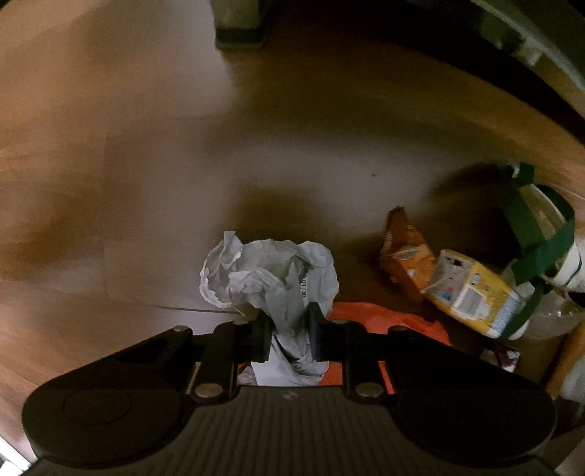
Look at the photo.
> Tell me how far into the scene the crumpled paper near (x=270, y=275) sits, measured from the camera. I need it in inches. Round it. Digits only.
5
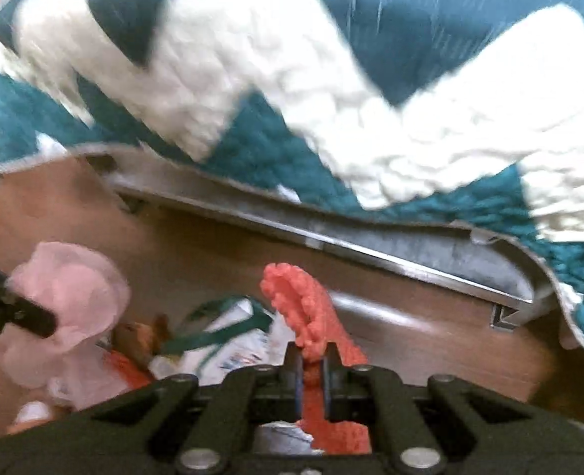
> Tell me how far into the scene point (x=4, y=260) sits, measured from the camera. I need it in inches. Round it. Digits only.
22
